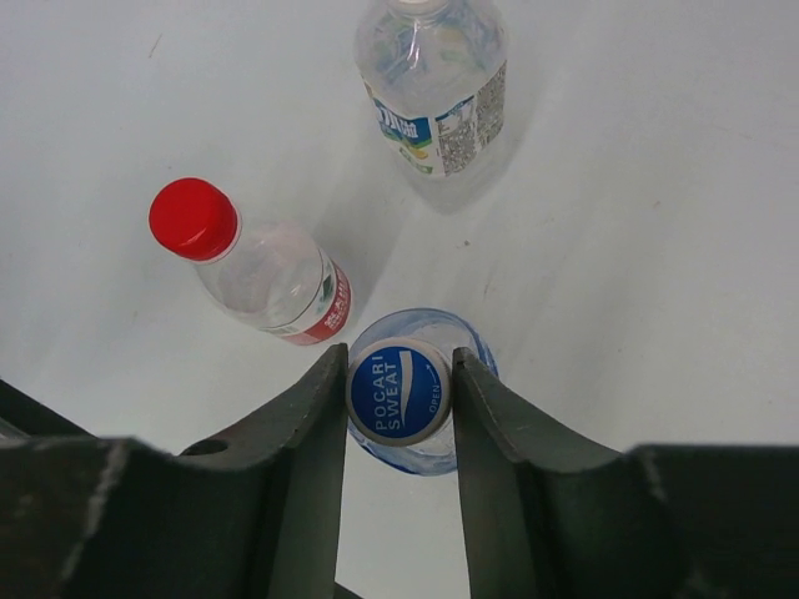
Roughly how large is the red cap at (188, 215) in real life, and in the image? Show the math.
Physical size: about 3.4 cm
Edges: (158, 195), (230, 244)
Size in pixels = sqrt((230 - 158)^2 + (244 - 195)^2) = 87 px
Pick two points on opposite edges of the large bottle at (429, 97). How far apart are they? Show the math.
Physical size: about 7.0 cm
Edges: (371, 97), (503, 97)
Size in pixels = 503 - 371 = 132 px
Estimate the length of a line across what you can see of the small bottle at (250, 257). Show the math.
Physical size: about 5.0 cm
Edges: (225, 310), (268, 222)
Size in pixels = sqrt((268 - 225)^2 + (310 - 222)^2) = 98 px
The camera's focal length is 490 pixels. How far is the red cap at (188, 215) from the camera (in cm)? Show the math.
Depth = focal length * physical size / size in pixels = 490 * 3.4 / 87 = 19.1 cm
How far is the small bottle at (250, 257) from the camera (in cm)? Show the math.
Depth = focal length * physical size / size in pixels = 490 * 5.0 / 98 = 25.0 cm
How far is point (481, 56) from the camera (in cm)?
22.0
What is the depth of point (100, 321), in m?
0.392
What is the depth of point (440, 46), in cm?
20.7
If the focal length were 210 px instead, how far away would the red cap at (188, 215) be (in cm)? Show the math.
Depth = focal length * physical size / size in pixels = 210 * 3.4 / 87 = 8.2 cm
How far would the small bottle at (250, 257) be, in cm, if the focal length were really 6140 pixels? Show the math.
Depth = focal length * physical size / size in pixels = 6140 * 5.0 / 98 = 313.3 cm
